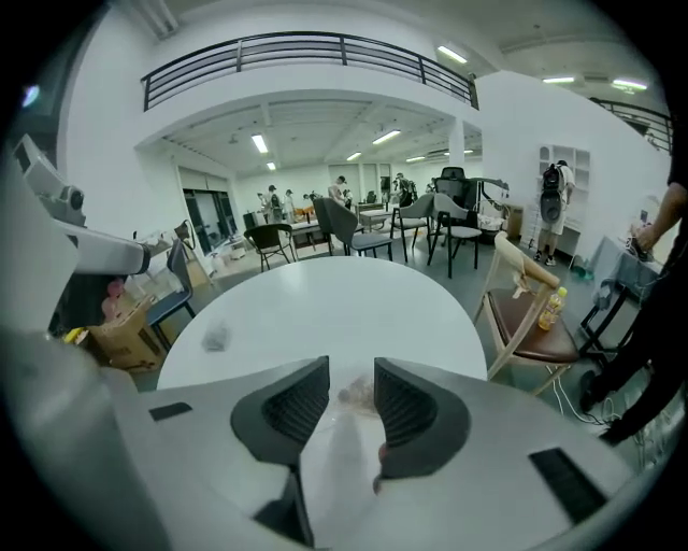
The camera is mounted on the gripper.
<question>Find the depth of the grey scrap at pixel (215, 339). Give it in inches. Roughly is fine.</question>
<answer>About 9 inches from the camera.</answer>
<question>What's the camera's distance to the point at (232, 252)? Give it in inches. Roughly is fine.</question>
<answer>163 inches from the camera.</answer>
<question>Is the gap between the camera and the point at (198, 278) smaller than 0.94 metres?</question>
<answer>no</answer>
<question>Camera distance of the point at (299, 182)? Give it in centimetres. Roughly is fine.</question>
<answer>Maybe 558 centimetres.</answer>
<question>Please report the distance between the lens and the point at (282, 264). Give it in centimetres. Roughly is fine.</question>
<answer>It's 244 centimetres away.</answer>
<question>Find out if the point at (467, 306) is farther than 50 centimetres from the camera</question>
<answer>yes</answer>
